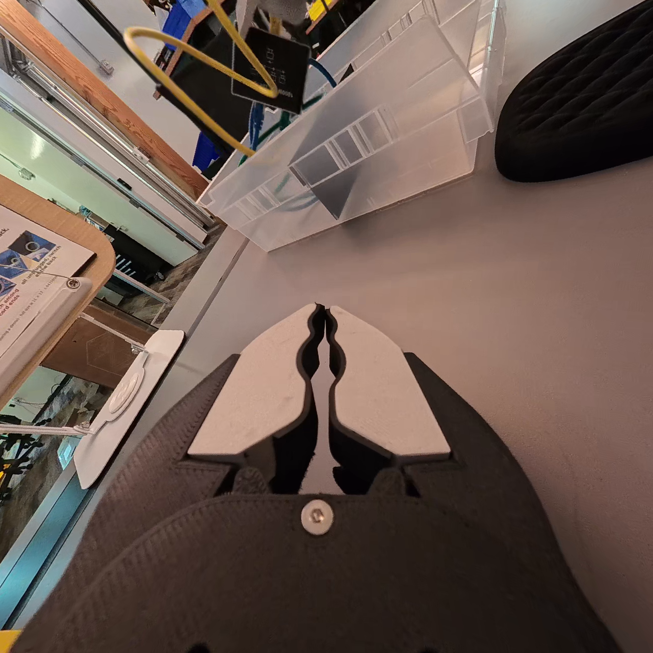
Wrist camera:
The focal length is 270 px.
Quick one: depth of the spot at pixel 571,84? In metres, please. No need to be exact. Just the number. 0.17
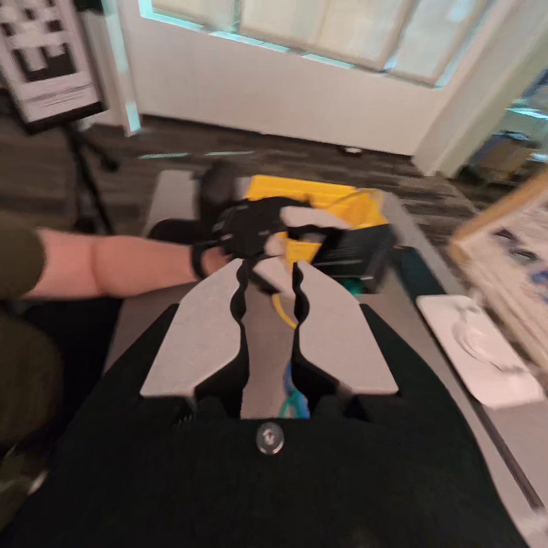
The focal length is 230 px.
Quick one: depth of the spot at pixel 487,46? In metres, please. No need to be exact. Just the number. 2.36
